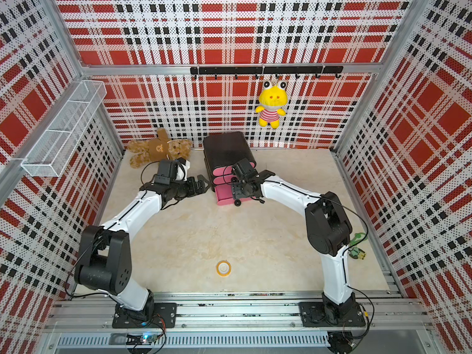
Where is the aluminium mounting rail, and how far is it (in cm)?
(205, 313), 76.5 cm
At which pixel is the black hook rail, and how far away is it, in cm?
(236, 72), 90.0 cm
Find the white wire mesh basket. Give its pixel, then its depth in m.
(52, 152), 0.710 m
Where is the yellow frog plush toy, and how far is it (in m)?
(272, 96), 0.930 m
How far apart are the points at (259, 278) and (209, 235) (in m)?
0.25
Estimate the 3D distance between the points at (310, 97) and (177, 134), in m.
0.68
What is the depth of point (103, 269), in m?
0.46
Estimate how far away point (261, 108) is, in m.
1.01
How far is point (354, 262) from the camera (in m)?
0.87
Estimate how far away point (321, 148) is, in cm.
127.2
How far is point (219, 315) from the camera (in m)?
0.76
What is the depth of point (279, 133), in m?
1.24
